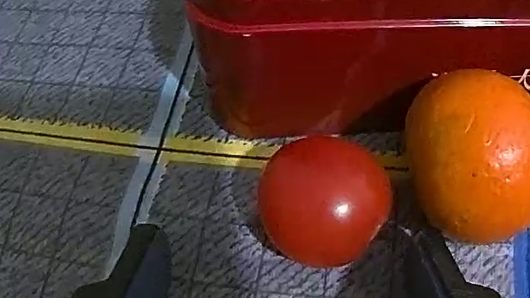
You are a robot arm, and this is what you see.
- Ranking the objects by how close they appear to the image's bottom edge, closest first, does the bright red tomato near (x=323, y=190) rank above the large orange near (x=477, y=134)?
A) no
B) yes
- B)
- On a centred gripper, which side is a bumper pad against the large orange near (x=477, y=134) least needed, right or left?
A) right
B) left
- B)
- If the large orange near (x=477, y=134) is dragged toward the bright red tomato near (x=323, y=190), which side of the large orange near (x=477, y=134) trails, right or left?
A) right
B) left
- A)
